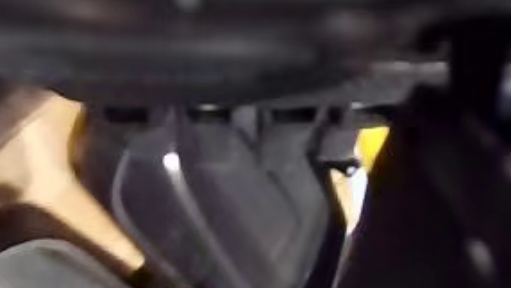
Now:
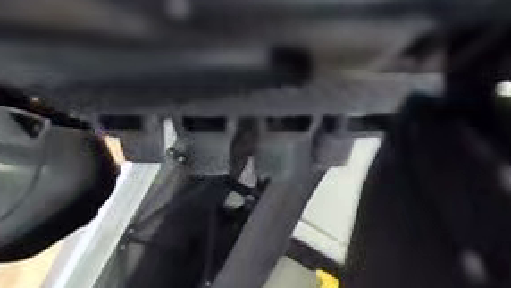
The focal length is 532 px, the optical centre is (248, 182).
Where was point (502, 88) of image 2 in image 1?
moved
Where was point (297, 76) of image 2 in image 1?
on the gripper
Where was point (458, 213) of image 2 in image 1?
on the gripper
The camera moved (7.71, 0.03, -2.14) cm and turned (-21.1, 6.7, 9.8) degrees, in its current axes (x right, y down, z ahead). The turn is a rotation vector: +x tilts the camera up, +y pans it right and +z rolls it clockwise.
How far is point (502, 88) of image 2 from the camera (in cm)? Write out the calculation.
Match in image 1: it moved, so can't triangulate
Depth by eye ≈ 5.3 cm
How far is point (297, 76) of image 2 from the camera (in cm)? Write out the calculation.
Match in image 1: it moves with the camera, so can't triangulate
Depth by eye ≈ 6.0 cm
